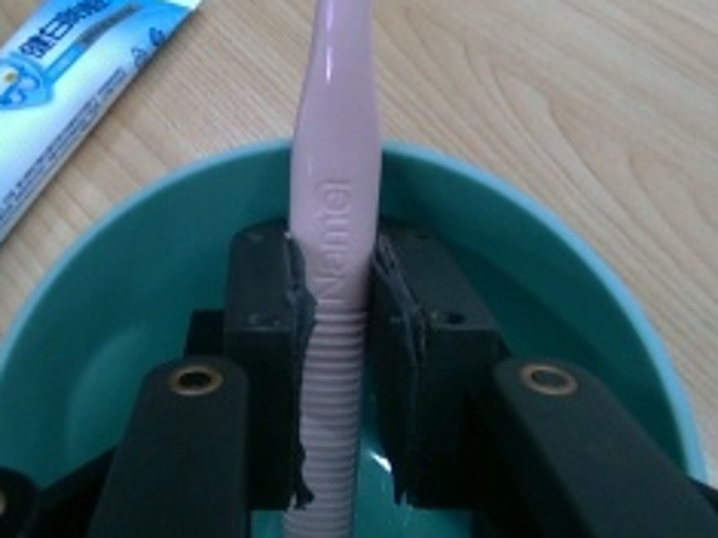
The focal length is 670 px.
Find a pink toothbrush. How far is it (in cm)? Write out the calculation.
Position in the image: (337, 126)
Opposite edges: (290, 234), (372, 236)
Apparent size = sqrt((372 - 290)^2 + (236 - 234)^2) = 82 px
Actual size ≈ 1.2 cm
Distance from the camera = focal length * actual size / apparent size = 670 * 1.2 / 82 = 9.8 cm
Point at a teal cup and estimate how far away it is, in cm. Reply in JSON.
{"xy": [99, 328], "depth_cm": 11.1}
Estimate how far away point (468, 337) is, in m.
0.076
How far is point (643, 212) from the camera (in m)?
0.193
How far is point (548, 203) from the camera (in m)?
0.199
